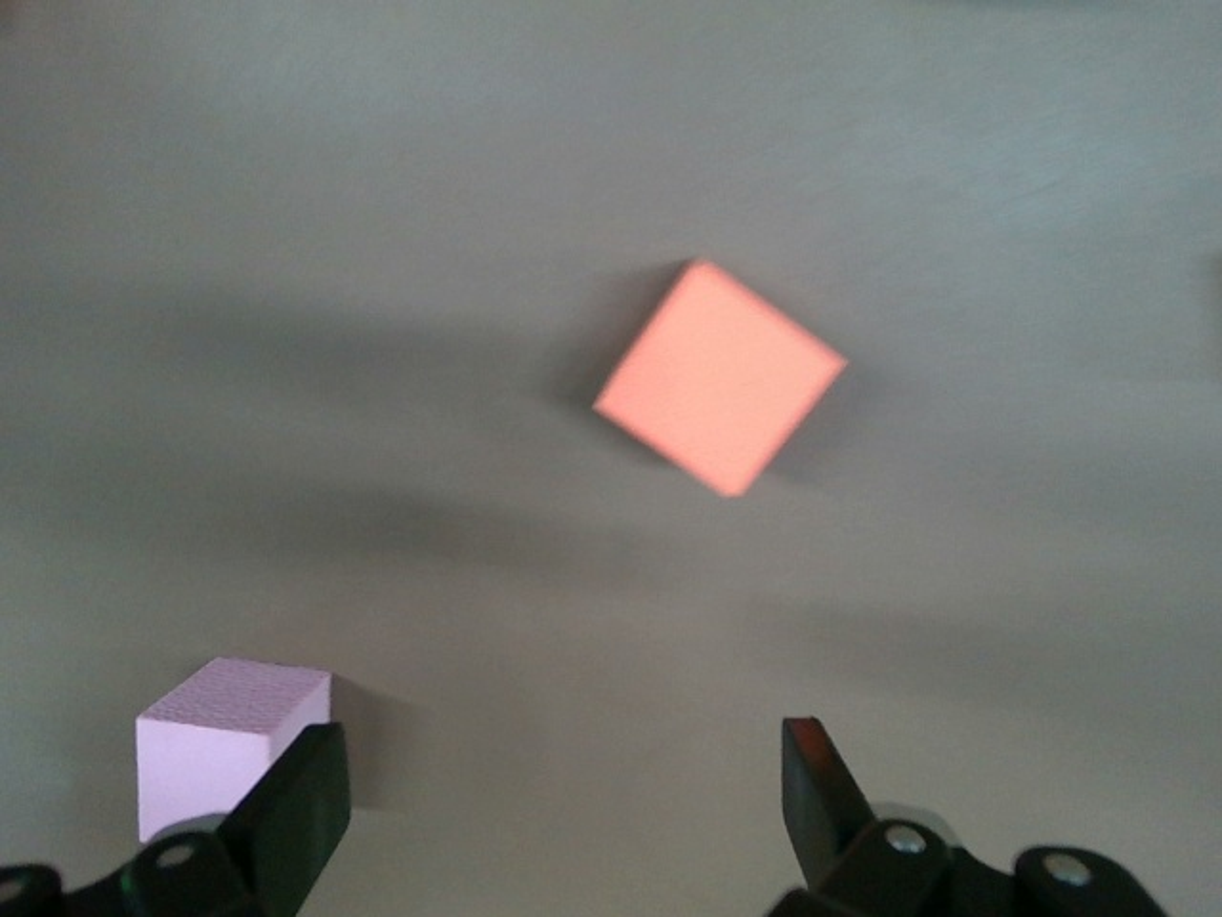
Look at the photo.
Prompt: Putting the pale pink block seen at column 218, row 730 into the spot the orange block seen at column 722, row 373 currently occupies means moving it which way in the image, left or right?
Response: Right

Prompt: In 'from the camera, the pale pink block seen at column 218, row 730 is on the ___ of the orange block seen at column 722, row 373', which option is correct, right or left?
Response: Left

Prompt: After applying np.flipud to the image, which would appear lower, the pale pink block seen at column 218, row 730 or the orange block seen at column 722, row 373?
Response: The orange block

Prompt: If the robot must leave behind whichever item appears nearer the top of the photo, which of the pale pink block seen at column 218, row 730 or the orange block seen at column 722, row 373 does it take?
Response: The pale pink block

